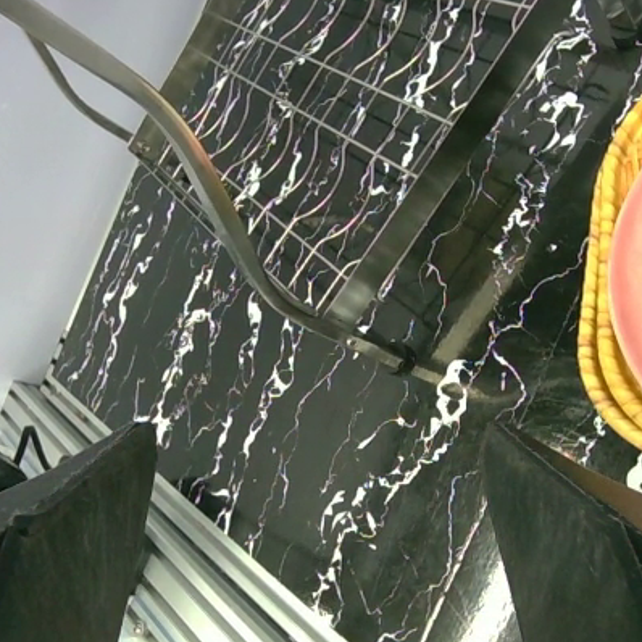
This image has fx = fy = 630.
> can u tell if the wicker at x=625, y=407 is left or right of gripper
right
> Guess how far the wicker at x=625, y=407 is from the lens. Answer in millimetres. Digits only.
287
